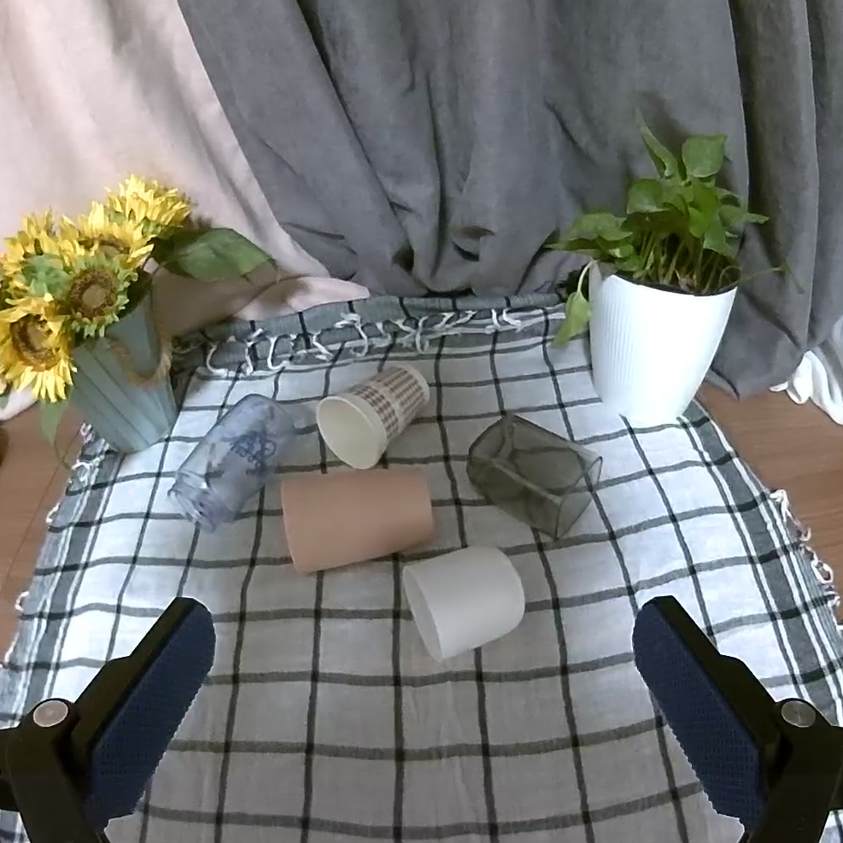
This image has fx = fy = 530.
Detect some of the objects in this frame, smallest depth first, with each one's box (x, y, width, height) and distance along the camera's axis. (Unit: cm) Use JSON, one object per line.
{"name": "white cup", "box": [401, 547, 124, 114], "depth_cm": 31.3}
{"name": "green potted plant", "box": [550, 120, 217, 304], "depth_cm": 38.2}
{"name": "clear gray square container", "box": [467, 415, 135, 123], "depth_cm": 39.5}
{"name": "clear blue plastic cup", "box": [169, 395, 128, 137], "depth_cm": 42.1}
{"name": "white plant pot", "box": [588, 264, 148, 162], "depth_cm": 42.4}
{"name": "white cup", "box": [316, 364, 114, 106], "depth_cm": 45.1}
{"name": "gray-blue flower vase", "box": [68, 292, 111, 161], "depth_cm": 46.5}

